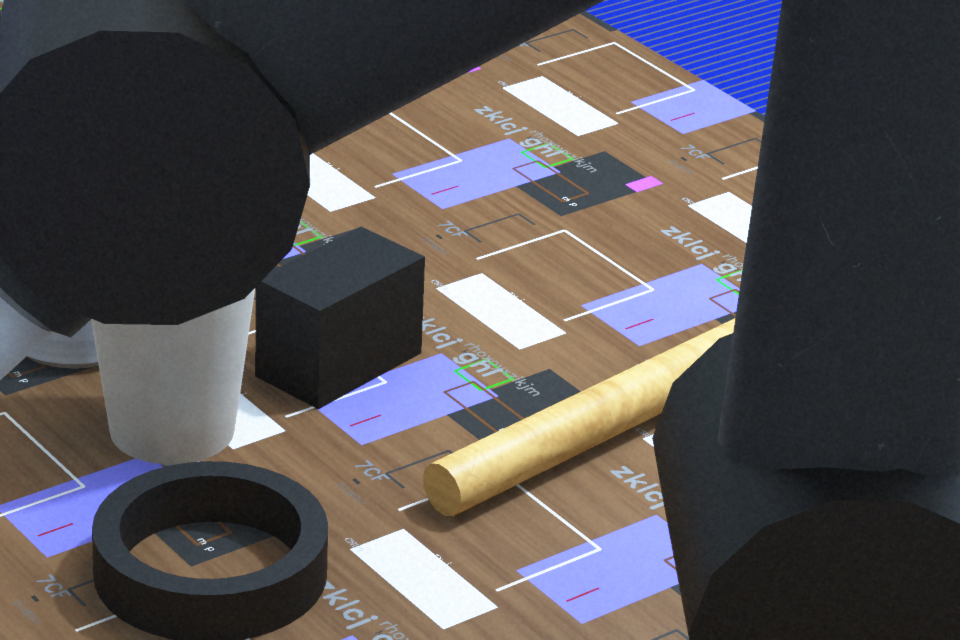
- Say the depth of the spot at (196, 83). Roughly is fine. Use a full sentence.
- Measured from the camera, the spot at (196, 83) is 0.9 m away.
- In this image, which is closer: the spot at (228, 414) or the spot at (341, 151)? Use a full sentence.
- Measured from the camera, the closer of the spot at (228, 414) and the spot at (341, 151) is the spot at (228, 414).
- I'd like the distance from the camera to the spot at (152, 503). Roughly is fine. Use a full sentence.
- Measured from the camera, the spot at (152, 503) is 1.3 m away.
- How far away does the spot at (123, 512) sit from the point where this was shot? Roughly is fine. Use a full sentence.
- Seen from the camera, the spot at (123, 512) lies at a depth of 1.3 m.
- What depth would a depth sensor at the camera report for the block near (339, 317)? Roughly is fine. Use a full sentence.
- The camera is separated from the block near (339, 317) by 1.4 m.
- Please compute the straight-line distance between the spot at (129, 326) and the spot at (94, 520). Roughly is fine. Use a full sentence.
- As the crow flies, the spot at (129, 326) to the spot at (94, 520) is 0.1 m.
